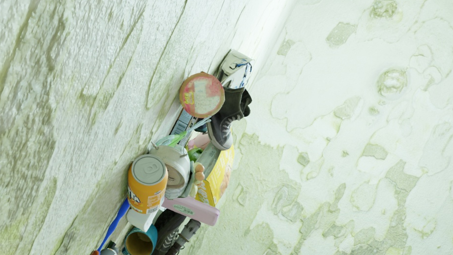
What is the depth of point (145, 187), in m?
0.892
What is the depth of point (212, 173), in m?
1.379
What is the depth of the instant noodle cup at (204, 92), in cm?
101.9
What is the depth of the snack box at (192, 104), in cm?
115.0
